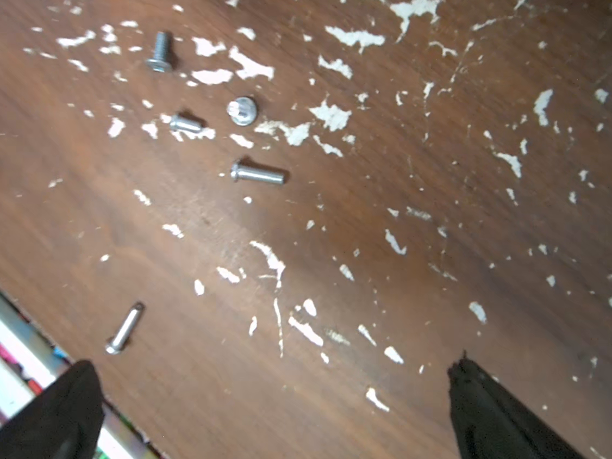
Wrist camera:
1. whats the distance gripper tips -> the small silver screw located at x=241, y=109
1) 10.2 centimetres 2) 16.8 centimetres
1) 10.2 centimetres
2. If I'm the end effector, what's the offset to the small grey screw located at x=161, y=55 from my fingertips?
1) left by 5.1 centimetres, up by 6.0 centimetres, forward by 10.7 centimetres 2) left by 5.1 centimetres, down by 6.0 centimetres, forward by 10.7 centimetres 3) right by 5.1 centimetres, down by 6.0 centimetres, forward by 10.7 centimetres 4) right by 5.1 centimetres, up by 6.0 centimetres, forward by 10.7 centimetres
1) left by 5.1 centimetres, up by 6.0 centimetres, forward by 10.7 centimetres
